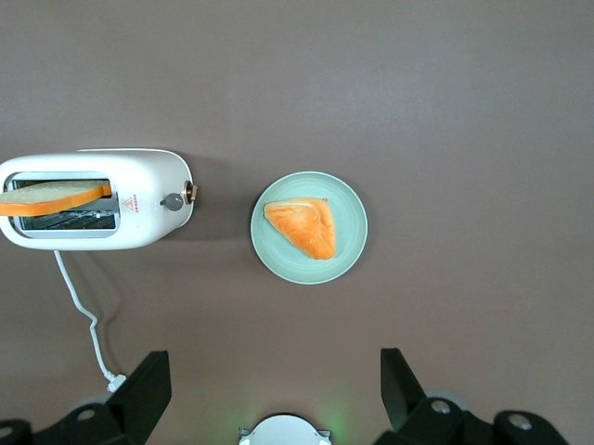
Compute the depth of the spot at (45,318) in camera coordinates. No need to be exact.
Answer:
68 centimetres.
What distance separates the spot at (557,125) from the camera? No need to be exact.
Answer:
59 centimetres.
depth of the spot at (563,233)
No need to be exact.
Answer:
63 centimetres.
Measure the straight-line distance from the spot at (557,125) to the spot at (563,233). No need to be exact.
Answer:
19 centimetres.
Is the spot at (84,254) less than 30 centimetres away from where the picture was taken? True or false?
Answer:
False.
